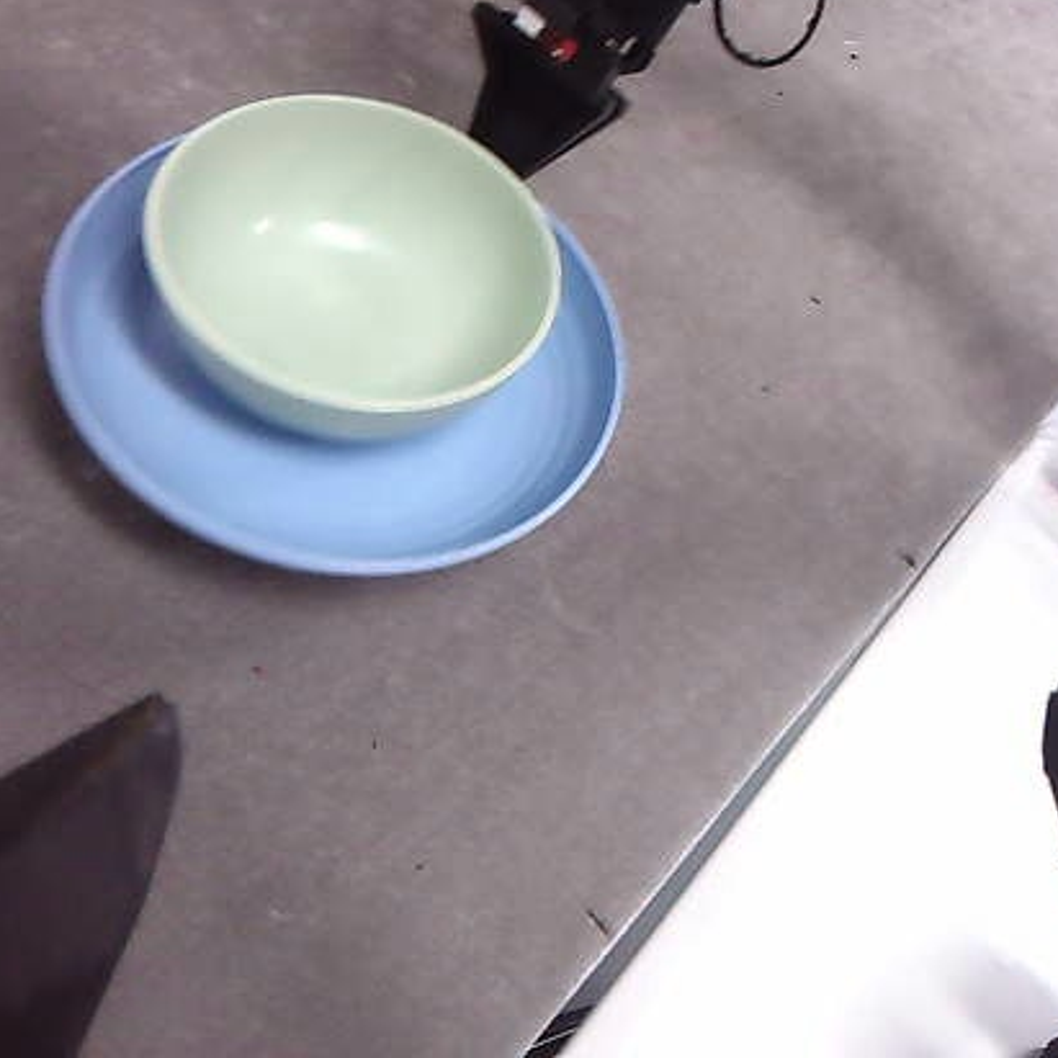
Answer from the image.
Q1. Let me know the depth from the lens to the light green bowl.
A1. 18.7 inches

